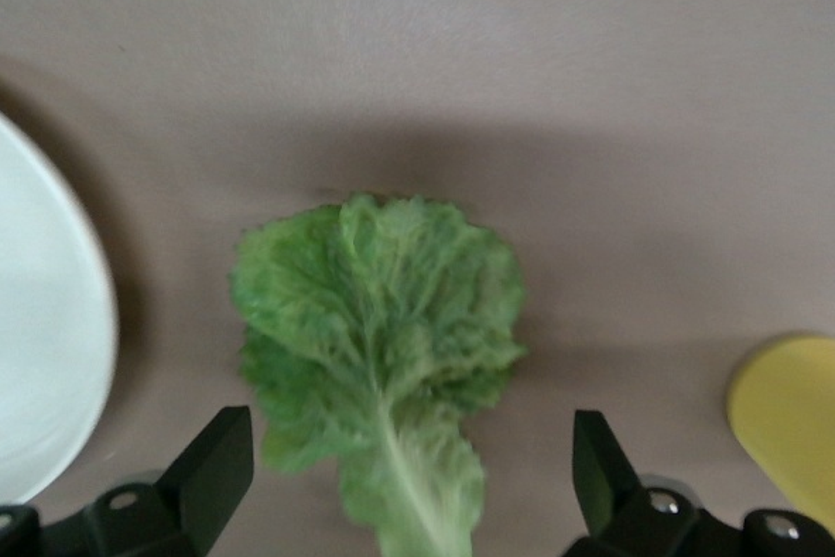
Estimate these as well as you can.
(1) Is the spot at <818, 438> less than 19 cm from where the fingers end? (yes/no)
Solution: Yes
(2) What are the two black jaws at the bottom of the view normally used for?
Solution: They are used for gripping and picking up objects.
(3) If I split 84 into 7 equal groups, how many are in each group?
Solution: Each group has 12, because 84 divided by 7 is 12.
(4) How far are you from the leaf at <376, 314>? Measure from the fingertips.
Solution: Approximately 5.9 cm
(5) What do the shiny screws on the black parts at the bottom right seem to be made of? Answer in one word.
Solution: Metal
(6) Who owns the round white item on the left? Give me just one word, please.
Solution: Unknown
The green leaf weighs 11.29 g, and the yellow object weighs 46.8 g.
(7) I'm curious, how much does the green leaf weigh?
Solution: It weighs 11.29 g.
